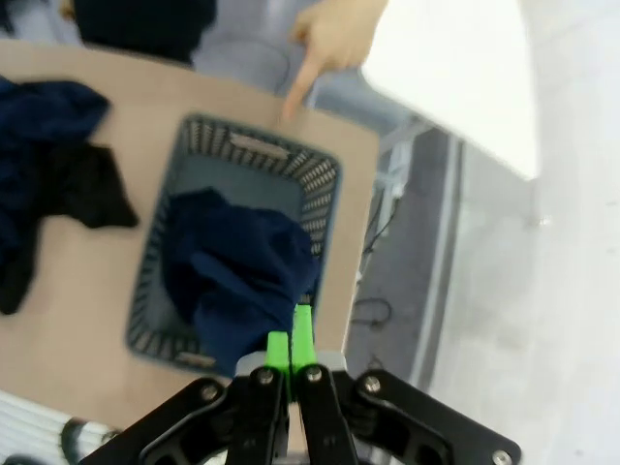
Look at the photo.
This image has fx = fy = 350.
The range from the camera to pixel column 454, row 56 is 74.6 cm.
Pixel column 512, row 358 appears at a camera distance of 120.8 cm.
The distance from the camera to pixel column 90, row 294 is 44.3 cm.
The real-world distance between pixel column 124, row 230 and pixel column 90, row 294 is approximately 11.0 cm.
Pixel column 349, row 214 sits 60.0 cm from the camera.
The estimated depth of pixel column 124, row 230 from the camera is 46.8 cm.
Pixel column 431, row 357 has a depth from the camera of 162.7 cm.
